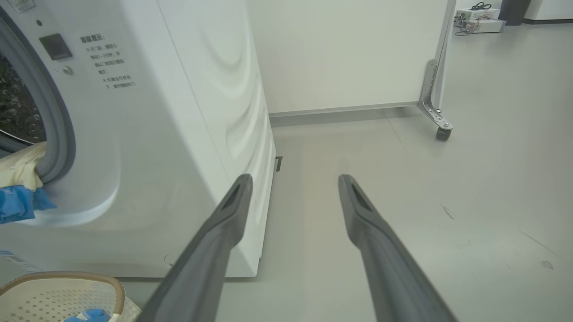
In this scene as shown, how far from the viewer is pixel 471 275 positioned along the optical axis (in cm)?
40.6

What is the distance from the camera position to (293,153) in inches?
32.91

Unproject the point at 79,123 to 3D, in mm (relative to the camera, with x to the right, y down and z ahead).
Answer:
(-231, -61, 243)

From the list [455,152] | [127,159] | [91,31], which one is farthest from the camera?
[455,152]

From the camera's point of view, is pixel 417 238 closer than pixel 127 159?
No

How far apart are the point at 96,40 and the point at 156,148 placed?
104 millimetres

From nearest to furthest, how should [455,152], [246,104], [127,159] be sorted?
[127,159] → [246,104] → [455,152]

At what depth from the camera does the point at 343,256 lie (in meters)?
0.481

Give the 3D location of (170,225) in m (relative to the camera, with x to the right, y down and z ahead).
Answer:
(-0.170, 0.073, 0.331)

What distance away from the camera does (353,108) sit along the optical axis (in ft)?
2.841

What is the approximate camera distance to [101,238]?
1.187ft

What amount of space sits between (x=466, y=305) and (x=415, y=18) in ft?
2.597

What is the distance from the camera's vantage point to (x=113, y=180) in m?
0.281

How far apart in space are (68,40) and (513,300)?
0.710m

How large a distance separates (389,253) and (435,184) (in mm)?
662

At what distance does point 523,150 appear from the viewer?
649 millimetres

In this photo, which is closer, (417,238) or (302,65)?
(417,238)

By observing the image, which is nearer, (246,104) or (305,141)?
(246,104)

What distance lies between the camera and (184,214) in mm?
314

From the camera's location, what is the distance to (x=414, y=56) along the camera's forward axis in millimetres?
735

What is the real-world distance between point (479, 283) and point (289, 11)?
84.8 cm

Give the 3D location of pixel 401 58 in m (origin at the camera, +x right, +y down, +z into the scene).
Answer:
(0.408, -0.410, 0.740)

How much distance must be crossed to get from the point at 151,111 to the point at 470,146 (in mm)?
901
